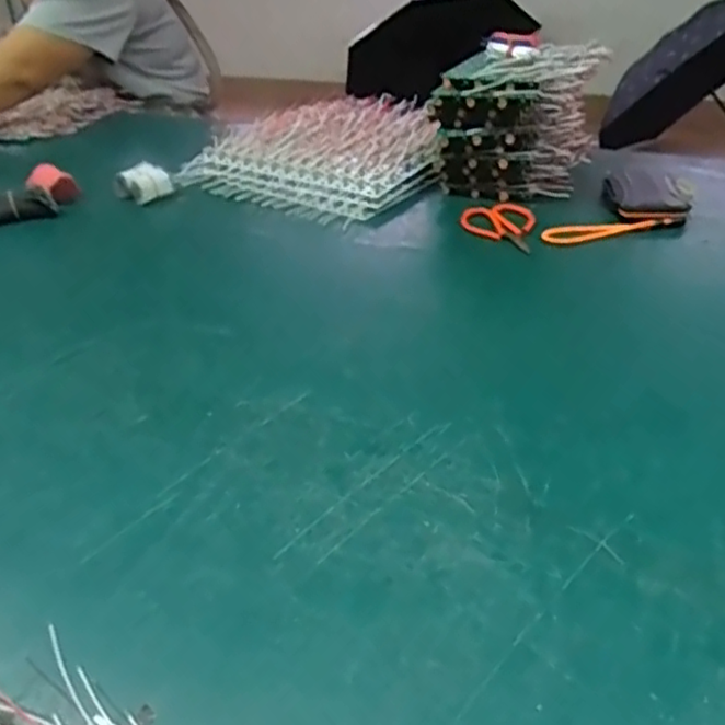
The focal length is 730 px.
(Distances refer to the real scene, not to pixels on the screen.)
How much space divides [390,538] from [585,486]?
0.427 feet

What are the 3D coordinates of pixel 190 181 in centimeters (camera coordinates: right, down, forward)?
(-23.6, -24.8, 99.9)

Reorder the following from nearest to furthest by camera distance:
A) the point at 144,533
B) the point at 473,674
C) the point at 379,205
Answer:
the point at 473,674 < the point at 144,533 < the point at 379,205

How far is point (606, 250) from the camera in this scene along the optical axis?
2.517ft

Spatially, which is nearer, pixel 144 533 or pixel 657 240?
pixel 144 533

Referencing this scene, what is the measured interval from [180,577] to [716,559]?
30.5cm

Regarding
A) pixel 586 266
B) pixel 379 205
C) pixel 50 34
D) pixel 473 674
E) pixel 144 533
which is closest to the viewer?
pixel 473 674

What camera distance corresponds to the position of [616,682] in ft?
1.155

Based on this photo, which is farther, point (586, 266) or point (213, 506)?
point (586, 266)

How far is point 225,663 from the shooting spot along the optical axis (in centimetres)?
37.3

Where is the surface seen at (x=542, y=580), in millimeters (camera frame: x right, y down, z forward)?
(100, 121, 405)

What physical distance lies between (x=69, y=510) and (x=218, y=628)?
0.143m

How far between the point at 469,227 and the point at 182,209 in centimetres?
38.7

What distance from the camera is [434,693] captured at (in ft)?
1.151

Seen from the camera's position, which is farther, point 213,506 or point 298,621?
point 213,506

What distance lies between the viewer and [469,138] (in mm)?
860

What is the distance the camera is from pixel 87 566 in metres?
0.435

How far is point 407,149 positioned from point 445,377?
498 mm

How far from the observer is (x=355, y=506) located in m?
0.462

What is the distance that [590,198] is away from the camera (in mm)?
860

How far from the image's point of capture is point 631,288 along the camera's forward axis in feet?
2.271

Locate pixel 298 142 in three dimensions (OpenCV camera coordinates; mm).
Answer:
(-91, -312, 1038)

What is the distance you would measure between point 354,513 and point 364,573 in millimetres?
48
